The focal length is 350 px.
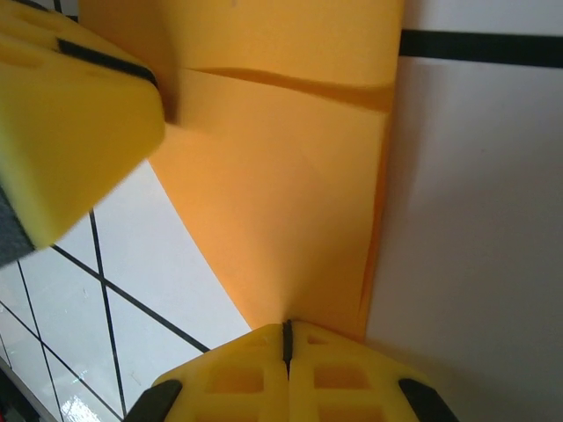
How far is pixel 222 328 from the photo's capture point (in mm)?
113

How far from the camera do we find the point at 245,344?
0.078 meters

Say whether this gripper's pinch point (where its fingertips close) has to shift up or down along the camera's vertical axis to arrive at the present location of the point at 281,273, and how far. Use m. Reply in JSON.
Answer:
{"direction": "up", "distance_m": 0.019}

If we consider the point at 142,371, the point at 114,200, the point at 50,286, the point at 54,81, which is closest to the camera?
the point at 54,81

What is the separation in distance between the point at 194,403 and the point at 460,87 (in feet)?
0.221

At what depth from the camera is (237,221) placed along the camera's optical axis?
92mm

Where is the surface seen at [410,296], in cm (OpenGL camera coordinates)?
(2.7, -1.7, -7.2)

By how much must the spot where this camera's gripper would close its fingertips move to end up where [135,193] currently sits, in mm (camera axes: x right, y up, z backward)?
(-52, 41, -24)

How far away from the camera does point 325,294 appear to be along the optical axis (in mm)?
83

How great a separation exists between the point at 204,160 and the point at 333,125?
0.038 m

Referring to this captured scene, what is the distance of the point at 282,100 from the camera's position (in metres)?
0.072

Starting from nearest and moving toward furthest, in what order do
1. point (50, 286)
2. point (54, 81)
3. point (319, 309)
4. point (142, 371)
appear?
point (54, 81) < point (319, 309) < point (142, 371) < point (50, 286)

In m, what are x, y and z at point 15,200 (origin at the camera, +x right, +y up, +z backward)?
(-0.049, 0.003, -0.064)

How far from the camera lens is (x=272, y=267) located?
0.090 metres

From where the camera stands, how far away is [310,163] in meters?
0.073

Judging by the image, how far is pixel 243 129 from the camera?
0.080 metres

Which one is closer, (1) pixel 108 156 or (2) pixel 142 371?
(1) pixel 108 156

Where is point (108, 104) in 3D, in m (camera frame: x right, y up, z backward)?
(-0.036, 0.023, -0.073)

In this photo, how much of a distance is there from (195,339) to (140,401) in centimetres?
6.9

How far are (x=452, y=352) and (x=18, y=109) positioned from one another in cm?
9.2

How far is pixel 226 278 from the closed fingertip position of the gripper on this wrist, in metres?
0.026

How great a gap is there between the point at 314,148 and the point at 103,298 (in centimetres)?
13.6

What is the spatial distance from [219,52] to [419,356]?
8.0 cm

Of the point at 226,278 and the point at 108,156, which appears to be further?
the point at 226,278

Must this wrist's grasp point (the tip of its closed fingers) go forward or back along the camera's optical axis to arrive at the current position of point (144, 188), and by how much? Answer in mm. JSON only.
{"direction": "forward", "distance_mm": 20}

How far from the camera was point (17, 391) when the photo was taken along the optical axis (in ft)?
1.116

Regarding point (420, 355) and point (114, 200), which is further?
point (114, 200)
